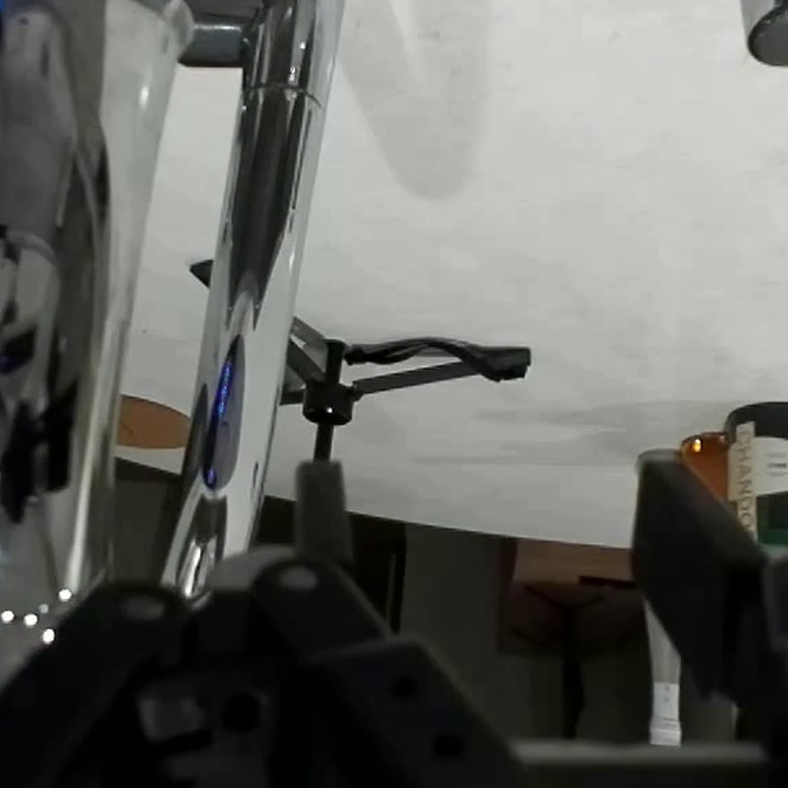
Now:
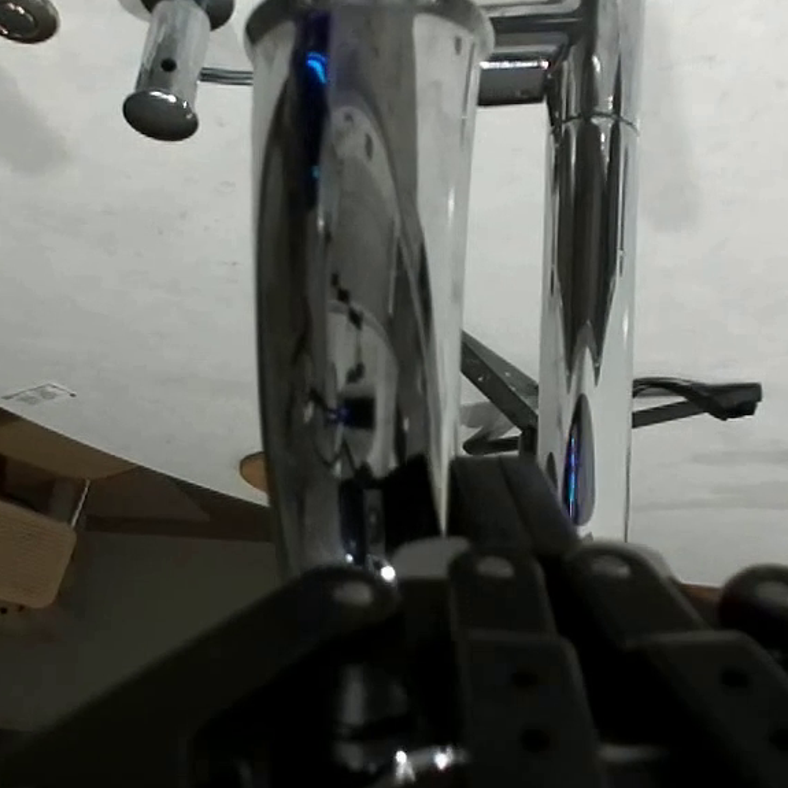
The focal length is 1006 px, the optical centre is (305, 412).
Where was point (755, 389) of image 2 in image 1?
[525, 354]
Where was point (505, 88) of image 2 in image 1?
[212, 51]
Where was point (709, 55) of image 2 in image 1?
[435, 31]
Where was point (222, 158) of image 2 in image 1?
out of view
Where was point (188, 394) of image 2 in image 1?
out of view
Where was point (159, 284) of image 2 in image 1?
out of view
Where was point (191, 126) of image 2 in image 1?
out of view
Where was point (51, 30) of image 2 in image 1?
out of view
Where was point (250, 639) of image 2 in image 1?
on the gripper
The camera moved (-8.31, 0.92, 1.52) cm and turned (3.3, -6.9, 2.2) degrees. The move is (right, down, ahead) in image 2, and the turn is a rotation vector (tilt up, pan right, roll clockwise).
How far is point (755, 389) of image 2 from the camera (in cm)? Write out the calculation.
In image 1: (525, 354)
Lens distortion: small
With the camera's turn undone = (525, 354) rotated by (-3.3, 6.9, -2.2) degrees = (654, 400)
Parallax in x = 654 - 755 = -101 px
Pixels from centre = 654 - 305 = 349 px
Depth = (focal length * move right - pixels from centre * move ahead) / parallax = (1006 * (-8.31) - 349 * 1.52) / (-101) = (-8359.86 - 530.48) / (-101) = -8890.34 / (-101) = 88.0 cm
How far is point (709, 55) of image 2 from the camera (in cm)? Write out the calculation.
In image 1: (435, 31)
Lens distortion: small
With the camera's turn undone = (435, 31) rotated by (-3.3, 6.9, -2.2) degrees = (543, 81)
Parallax in x = 543 - 709 = -166 px
Pixels from centre = 543 - 305 = 238 px
Depth = (focal length * move right - pixels from centre * move ahead) / parallax = (1006 * (-8.31) - 238 * 1.52) / (-166) = (-8359.86 - 361.76) / (-166) = -8721.62 / (-166) = 52.5 cm
